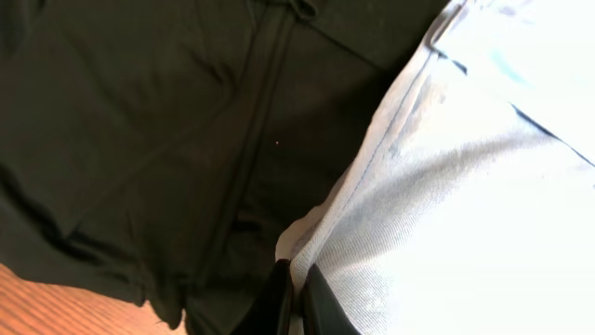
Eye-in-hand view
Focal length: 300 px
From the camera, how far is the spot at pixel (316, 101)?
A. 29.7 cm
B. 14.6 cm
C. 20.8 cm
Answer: C.
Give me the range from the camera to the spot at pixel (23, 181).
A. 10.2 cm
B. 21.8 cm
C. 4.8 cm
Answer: B.
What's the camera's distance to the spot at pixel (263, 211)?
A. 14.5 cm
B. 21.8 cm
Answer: B.
